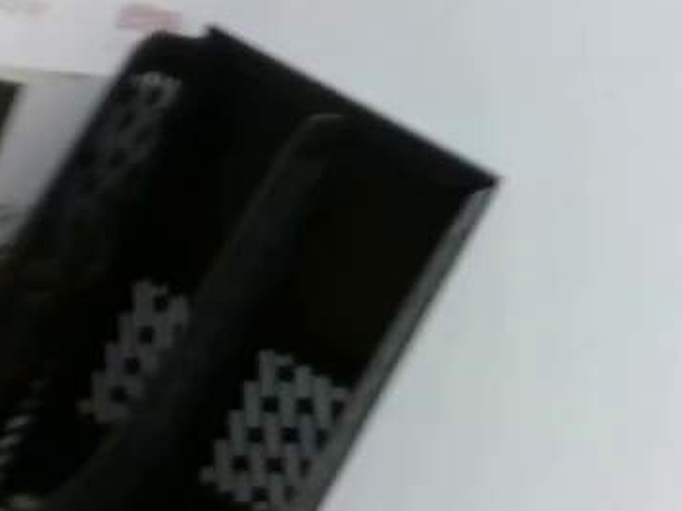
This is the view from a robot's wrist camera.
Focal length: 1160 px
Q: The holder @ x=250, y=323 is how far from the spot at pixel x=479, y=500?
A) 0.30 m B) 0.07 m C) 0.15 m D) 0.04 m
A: C
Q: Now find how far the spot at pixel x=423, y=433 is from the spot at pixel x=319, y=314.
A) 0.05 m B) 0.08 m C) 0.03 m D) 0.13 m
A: B
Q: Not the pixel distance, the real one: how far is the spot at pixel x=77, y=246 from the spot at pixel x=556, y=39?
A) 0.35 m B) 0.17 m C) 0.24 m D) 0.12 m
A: C
